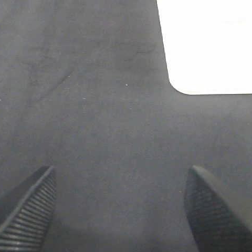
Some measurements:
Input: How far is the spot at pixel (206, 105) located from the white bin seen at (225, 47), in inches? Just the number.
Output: 5.1
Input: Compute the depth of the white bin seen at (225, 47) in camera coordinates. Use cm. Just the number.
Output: 45.3
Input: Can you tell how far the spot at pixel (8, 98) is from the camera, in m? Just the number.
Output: 0.394
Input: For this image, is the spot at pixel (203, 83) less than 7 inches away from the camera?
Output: Nope.
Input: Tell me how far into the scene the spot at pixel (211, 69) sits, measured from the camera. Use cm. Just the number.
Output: 42.7
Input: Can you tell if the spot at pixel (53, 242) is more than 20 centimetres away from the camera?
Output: Yep.
